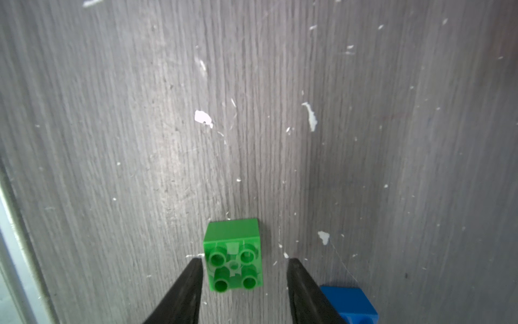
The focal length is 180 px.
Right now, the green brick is 1.1 centimetres from the gripper tips.
